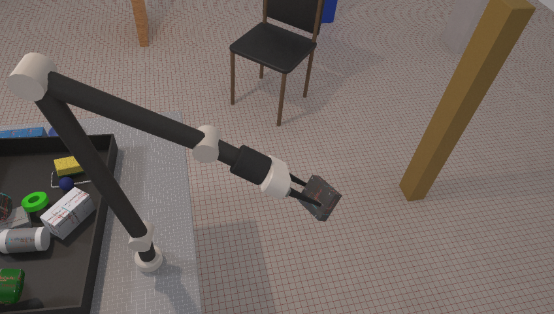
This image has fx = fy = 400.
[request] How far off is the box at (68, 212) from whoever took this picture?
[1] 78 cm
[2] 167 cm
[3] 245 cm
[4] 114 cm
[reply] 4
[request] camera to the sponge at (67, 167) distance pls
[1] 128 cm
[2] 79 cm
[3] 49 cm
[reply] 1
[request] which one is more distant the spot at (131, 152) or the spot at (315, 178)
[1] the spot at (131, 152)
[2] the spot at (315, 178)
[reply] 1
